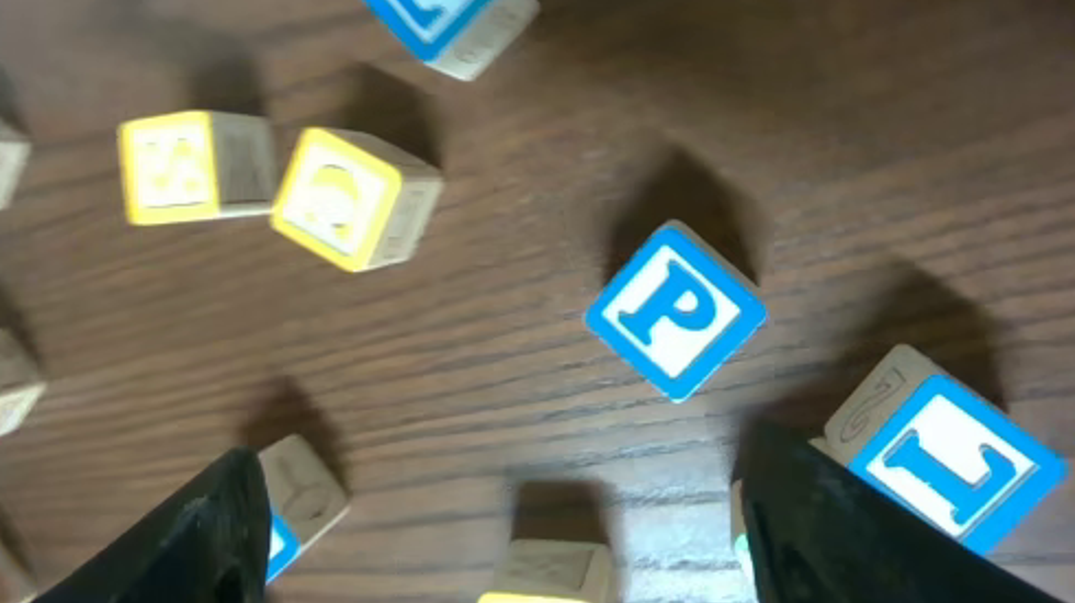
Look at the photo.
Q1. I need the length of the yellow cube at (198, 154). (in inches)
A1. 1.6

Q2. The yellow cube at (198, 154) — how wide is it in reality? (in inches)
A2. 1.2

